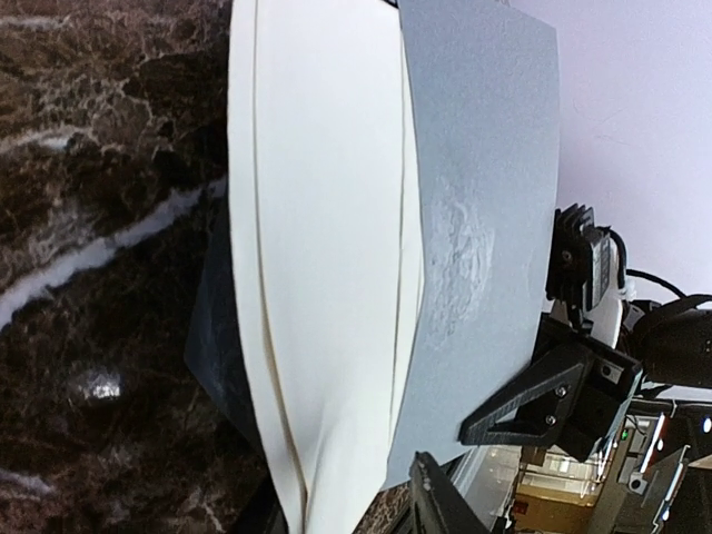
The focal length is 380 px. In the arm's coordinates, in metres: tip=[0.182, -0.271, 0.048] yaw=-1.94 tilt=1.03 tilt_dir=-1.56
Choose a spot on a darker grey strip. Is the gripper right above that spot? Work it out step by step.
Darker grey strip: at (217, 334)
Where the gripper would land: (293, 447)
Offset right in the picture ≈ -0.013 m
Offset up in the picture ≈ 0.036 m
Picture right, in the arm's axes = (cos(yaw), sin(yaw)) = (cos(-1.94), sin(-1.94)) = (-0.361, -0.933)
Picture up, in the arm's axes = (-sin(yaw), cos(yaw)) = (0.933, -0.361)
Move = offset right * picture right + offset up * picture up = -0.013 * (-0.361, -0.933) + 0.036 * (0.933, -0.361) = (0.038, -0.001) m
Target = tip + move = (0.182, -0.271) + (0.038, -0.001) = (0.220, -0.272) m
Length of the move = sqrt(0.038^2 + (-0.001)^2) = 0.038 m
Lined up (within 0.02 m)? 0.038 >= 0.02, so no
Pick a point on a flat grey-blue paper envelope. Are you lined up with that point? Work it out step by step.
Flat grey-blue paper envelope: at (478, 200)
Where the gripper would land: (293, 447)
Offset right in the picture ≈ 0.081 m
Offset up in the picture ≈ 0.075 m
Picture right, in the arm's axes = (cos(yaw), sin(yaw)) = (cos(-1.94), sin(-1.94)) = (-0.361, -0.933)
Picture up, in the arm's axes = (-sin(yaw), cos(yaw)) = (0.933, -0.361)
Move = offset right * picture right + offset up * picture up = 0.081 * (-0.361, -0.933) + 0.075 * (0.933, -0.361) = (0.041, -0.103) m
Target = tip + move = (0.182, -0.271) + (0.041, -0.103) = (0.223, -0.374) m
Length of the move = sqrt(0.041^2 + (-0.103)^2) = 0.111 m
Lined up (within 0.02 m)? 0.111 >= 0.02, so no
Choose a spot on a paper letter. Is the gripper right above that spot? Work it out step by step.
Paper letter: at (323, 256)
Where the gripper would land: (293, 447)
Offset right in the picture ≈ 0.016 m
Offset up in the picture ≈ 0.056 m
Picture right, in the arm's axes = (cos(yaw), sin(yaw)) = (cos(-1.94), sin(-1.94)) = (-0.361, -0.933)
Picture up, in the arm's axes = (-sin(yaw), cos(yaw)) = (0.933, -0.361)
Move = offset right * picture right + offset up * picture up = 0.016 * (-0.361, -0.933) + 0.056 * (0.933, -0.361) = (0.046, -0.035) m
Target = tip + move = (0.182, -0.271) + (0.046, -0.035) = (0.228, -0.306) m
Length of the move = sqrt(0.046^2 + (-0.035)^2) = 0.058 m
Lined up (within 0.02 m)? 0.058 >= 0.02, so no
